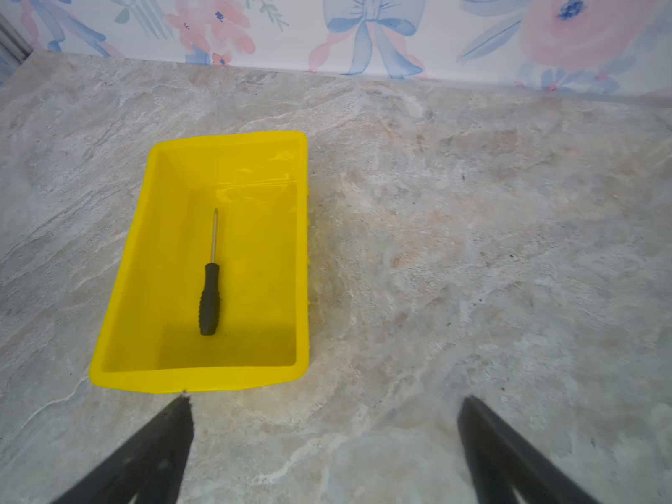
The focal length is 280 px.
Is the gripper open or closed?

The gripper is open, with its two fingers well apart.

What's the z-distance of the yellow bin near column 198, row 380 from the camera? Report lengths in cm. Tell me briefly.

Somewhere near 23.1 cm.

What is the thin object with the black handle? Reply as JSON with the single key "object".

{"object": "screwdriver"}

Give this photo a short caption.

Tool in a bin on a marbled surface

